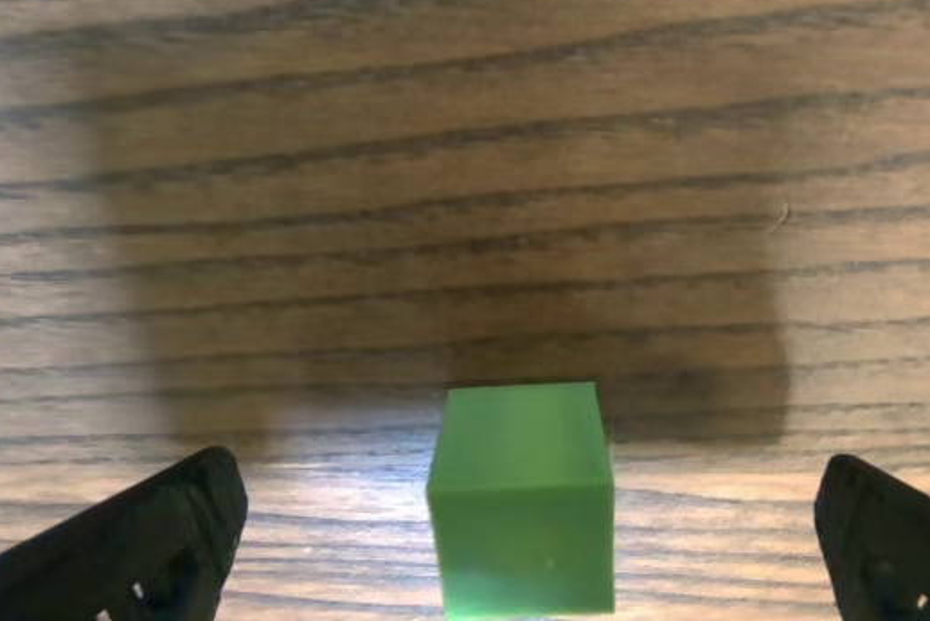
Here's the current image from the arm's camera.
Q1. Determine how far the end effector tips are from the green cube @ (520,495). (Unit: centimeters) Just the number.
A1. 1.6

